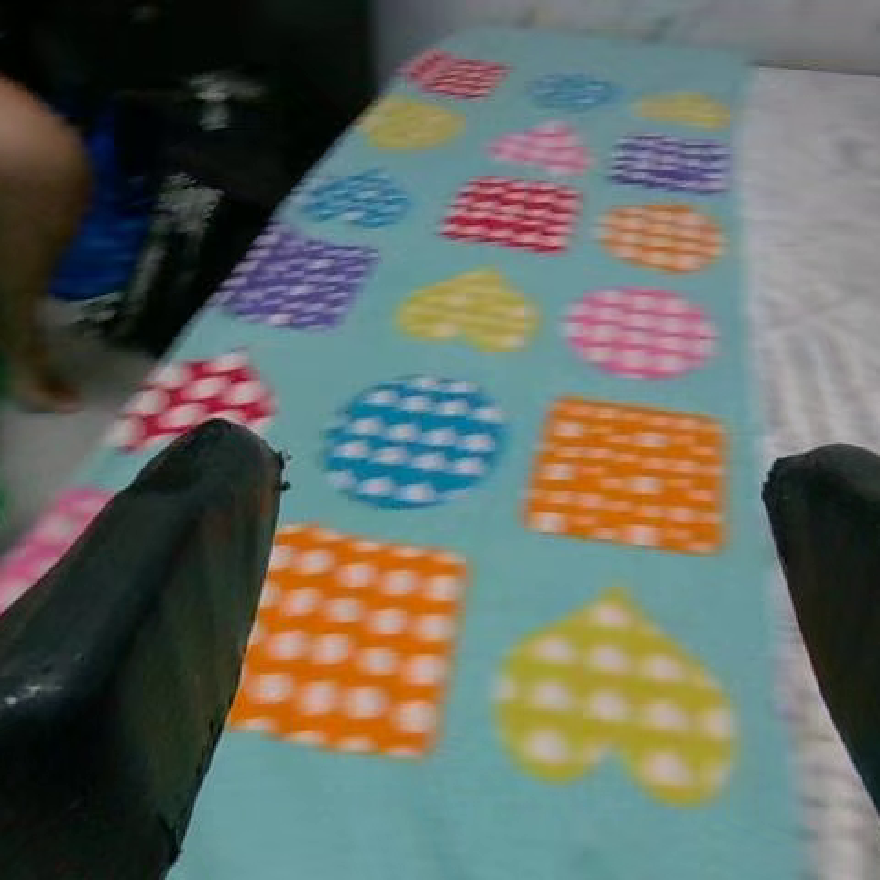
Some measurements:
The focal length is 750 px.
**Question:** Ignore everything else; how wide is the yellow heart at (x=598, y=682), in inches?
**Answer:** 4.8 inches

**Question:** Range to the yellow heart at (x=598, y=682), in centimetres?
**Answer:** 42.2 centimetres

